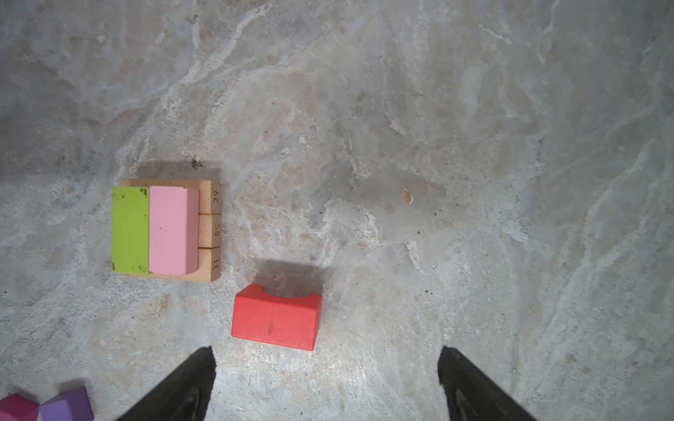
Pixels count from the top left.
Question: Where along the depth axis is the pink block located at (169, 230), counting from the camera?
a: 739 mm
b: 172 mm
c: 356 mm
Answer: b: 172 mm

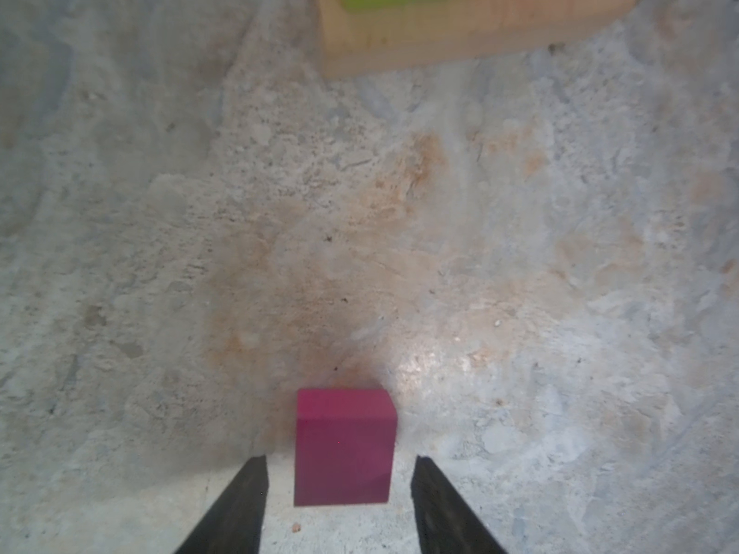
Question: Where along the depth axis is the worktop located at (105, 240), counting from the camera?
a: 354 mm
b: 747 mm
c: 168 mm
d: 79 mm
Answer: d: 79 mm

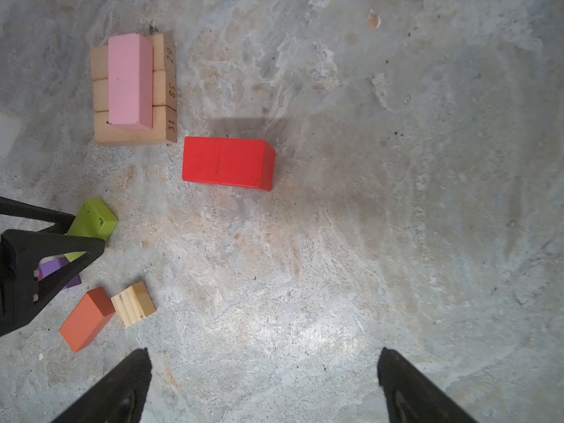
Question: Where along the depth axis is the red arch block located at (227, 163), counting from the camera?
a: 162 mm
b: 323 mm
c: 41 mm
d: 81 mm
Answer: a: 162 mm

